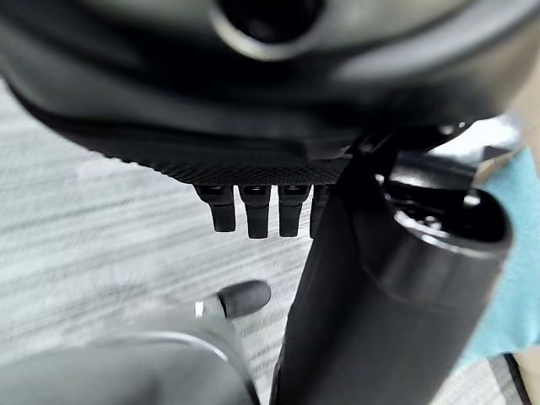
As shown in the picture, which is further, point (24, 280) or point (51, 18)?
point (24, 280)

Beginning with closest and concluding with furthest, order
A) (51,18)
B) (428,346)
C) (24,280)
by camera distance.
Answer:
(51,18) < (428,346) < (24,280)

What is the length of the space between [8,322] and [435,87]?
28.55 inches

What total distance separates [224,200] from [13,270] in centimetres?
60.7

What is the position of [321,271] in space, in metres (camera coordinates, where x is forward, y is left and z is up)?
(0.071, -0.011, -0.016)

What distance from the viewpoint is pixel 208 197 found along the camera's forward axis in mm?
134

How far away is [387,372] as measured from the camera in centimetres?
6.5

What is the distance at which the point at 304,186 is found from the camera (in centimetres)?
12.4

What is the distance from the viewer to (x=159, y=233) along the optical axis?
0.56 m

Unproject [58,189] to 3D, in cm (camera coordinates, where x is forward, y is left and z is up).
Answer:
(53.5, 46.8, 4.9)

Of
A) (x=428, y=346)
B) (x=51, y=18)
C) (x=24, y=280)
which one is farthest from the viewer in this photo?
(x=24, y=280)

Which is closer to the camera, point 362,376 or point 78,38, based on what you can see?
point 78,38

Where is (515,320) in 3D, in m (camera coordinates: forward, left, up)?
(0.505, -0.466, -0.215)

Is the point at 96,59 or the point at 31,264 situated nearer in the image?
the point at 96,59

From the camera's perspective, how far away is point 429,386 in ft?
0.21

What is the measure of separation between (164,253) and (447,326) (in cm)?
58.3

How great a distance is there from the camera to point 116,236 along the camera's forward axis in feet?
1.78

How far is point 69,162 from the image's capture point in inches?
21.62

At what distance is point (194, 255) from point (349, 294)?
55.5cm

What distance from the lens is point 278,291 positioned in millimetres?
601

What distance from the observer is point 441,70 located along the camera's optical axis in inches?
1.85
